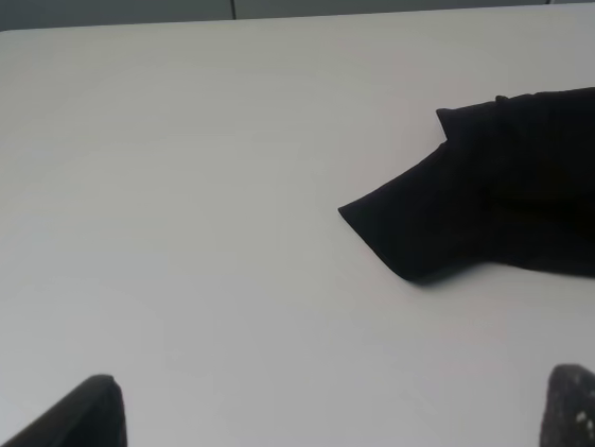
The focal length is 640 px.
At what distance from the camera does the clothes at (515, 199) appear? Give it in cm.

about 47.6 centimetres

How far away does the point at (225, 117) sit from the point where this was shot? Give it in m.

about 0.570 metres

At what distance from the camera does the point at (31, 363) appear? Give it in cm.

about 41.5 centimetres

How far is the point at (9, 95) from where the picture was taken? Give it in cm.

about 59.4 centimetres

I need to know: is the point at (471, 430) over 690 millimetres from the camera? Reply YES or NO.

NO

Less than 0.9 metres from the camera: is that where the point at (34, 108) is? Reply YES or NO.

YES

